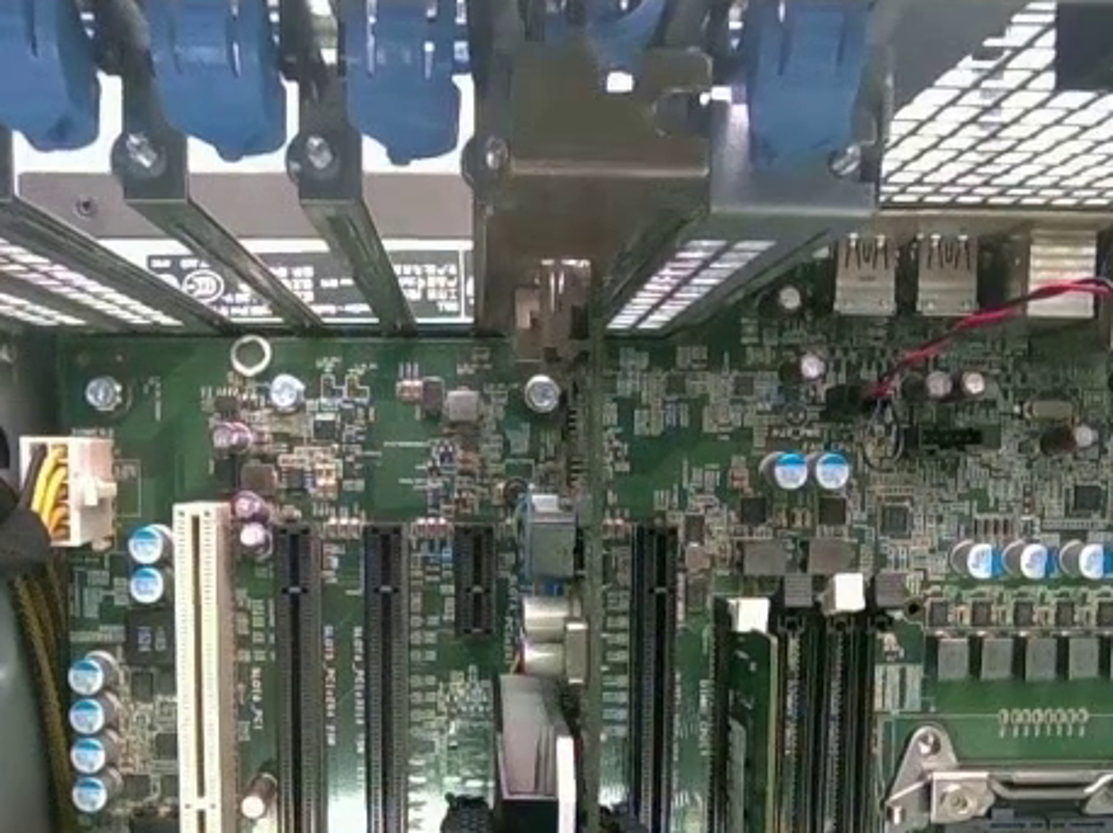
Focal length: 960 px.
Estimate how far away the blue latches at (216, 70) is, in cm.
9.5
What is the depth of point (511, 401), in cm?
22.1
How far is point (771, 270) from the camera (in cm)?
14.4
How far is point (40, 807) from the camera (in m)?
0.221
